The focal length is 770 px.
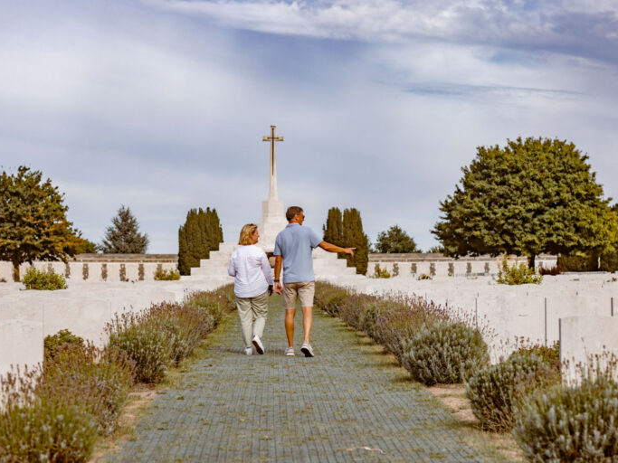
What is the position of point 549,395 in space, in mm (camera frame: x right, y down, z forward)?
(1784, 1218, 5714)

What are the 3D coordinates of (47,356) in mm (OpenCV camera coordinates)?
(-3563, 1708, 10418)

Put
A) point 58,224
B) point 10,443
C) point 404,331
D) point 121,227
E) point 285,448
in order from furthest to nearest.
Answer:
point 121,227 > point 58,224 > point 404,331 > point 285,448 > point 10,443

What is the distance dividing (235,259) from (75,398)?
6.41 metres

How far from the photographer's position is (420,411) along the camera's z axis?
8125 mm

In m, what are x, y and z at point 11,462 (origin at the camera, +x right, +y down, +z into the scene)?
(-2.07, 1.61, 5.31)

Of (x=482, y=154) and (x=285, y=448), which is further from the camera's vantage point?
(x=482, y=154)

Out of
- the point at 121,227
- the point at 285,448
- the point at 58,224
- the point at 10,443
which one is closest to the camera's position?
the point at 10,443

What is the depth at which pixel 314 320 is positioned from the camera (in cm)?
2071

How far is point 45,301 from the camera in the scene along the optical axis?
39.0 feet

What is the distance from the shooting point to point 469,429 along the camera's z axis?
23.9 feet

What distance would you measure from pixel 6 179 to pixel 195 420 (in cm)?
3576

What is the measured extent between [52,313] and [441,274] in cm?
4790

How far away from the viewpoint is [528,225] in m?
42.1

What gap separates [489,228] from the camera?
43536 mm

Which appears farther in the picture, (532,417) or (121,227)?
(121,227)

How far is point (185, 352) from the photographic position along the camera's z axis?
11.6 metres

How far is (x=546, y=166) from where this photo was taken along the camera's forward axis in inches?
1697

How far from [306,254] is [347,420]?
463 cm

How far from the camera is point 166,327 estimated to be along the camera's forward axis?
11560 millimetres

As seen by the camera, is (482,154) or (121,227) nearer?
(482,154)

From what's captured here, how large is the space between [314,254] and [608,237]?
16.8m

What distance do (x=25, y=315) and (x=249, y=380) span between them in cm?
403
